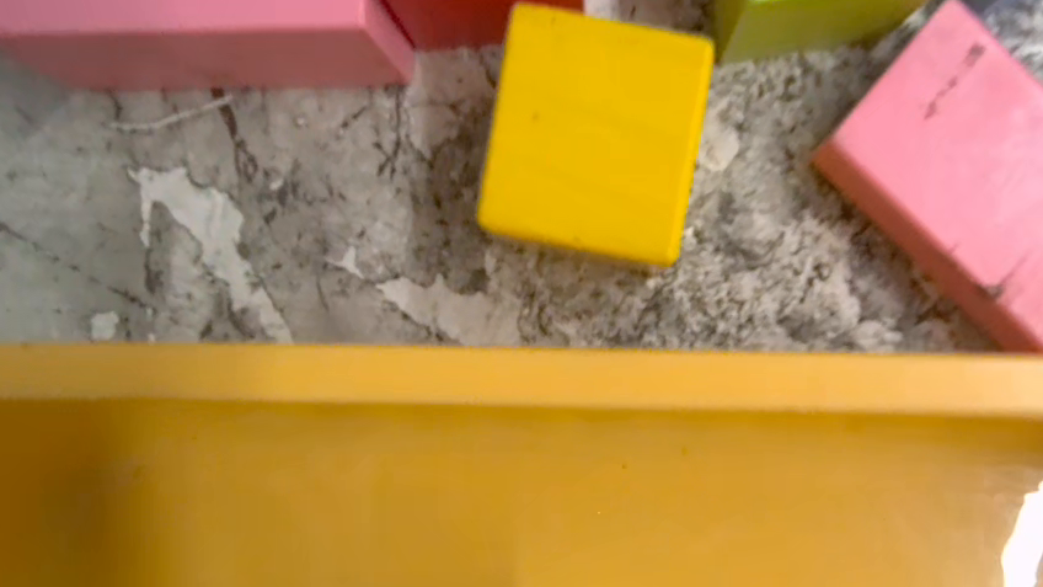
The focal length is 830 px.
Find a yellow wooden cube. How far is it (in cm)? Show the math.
Location: (604, 85)
Opposite edges: (494, 116), (696, 155)
Size in the image = √((696 − 494)² + (155 − 116)²) = 206 px
Actual size ≈ 2.8 cm
Distance from the camera = focal length × actual size ÷ size in the image = 830 × 2.8 ÷ 206 = 11.3 cm
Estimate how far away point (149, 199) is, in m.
0.146
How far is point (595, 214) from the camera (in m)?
0.116
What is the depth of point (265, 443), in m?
0.145
